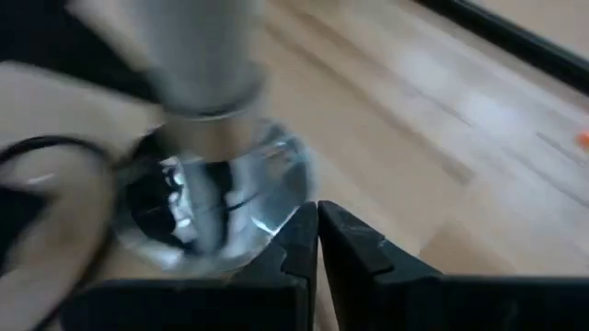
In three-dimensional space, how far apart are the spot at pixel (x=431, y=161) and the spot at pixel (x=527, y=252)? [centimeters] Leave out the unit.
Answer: 8
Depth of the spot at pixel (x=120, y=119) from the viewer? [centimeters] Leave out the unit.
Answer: 19
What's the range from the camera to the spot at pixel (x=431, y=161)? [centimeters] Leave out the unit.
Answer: 21
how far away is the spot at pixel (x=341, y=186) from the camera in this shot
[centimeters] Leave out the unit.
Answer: 18
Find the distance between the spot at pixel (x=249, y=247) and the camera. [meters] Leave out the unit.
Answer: 0.14
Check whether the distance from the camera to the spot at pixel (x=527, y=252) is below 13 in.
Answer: Yes.
